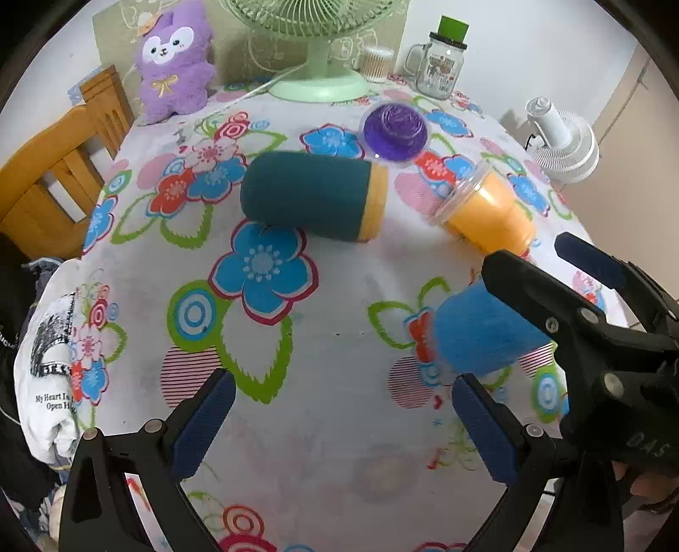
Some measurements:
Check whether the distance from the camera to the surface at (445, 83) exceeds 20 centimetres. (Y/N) Y
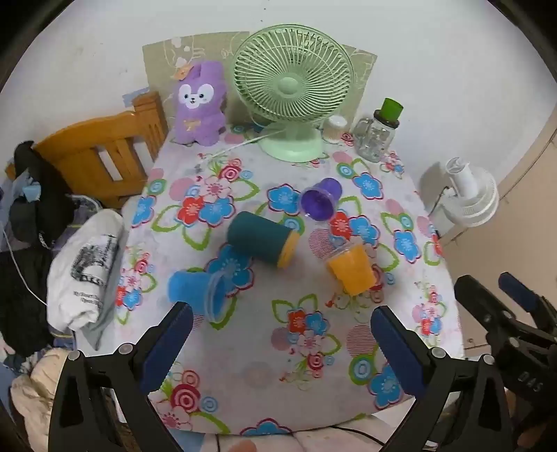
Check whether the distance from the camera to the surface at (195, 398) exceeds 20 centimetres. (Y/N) Y
